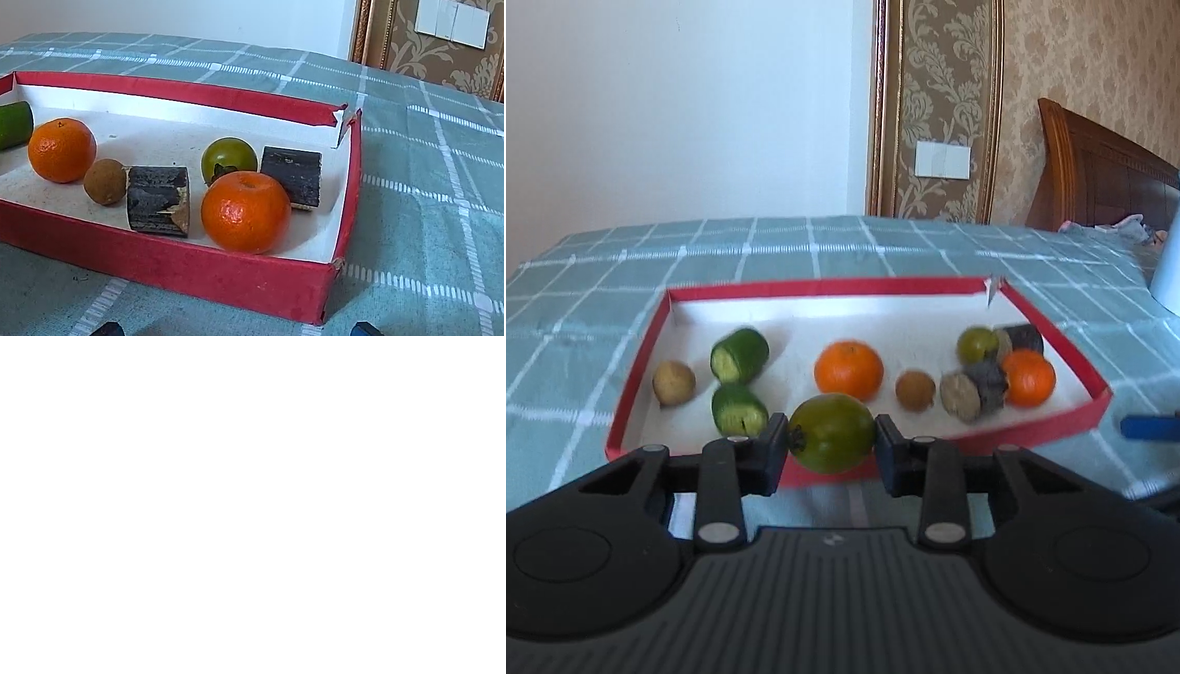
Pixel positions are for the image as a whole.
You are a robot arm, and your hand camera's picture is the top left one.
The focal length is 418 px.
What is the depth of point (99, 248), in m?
0.173
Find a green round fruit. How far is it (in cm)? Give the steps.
Pixel: (229, 157)
Endpoints: (200, 167), (253, 149)
Span in the image = √((253 − 200)² + (167 − 149)²) = 56 px
True span ≈ 3.2 cm
Depth = focal length × true span / span in the image = 418 × 3.2 / 56 = 23.9 cm
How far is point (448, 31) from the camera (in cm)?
71.6
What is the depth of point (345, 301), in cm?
18.6
